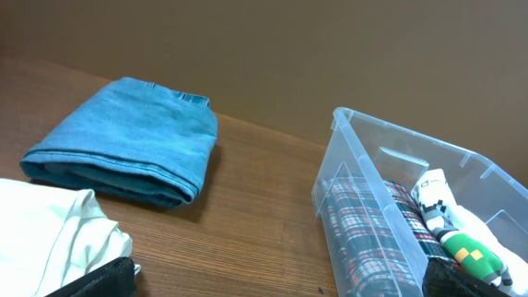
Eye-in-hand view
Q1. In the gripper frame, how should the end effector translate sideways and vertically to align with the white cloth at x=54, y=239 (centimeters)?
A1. left 16.6 centimeters; down 7.0 centimeters

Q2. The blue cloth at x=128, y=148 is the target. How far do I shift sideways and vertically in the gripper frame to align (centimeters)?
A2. left 17.1 centimeters; down 5.4 centimeters

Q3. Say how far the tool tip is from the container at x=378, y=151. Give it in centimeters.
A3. 38.7 centimeters

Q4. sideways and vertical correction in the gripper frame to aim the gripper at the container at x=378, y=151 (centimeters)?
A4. right 14.2 centimeters; down 10.5 centimeters

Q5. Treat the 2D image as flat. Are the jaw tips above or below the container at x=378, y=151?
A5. below

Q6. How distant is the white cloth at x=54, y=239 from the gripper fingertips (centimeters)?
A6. 20.6 centimeters

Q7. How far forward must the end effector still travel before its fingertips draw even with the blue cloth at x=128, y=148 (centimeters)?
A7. 23.3 centimeters

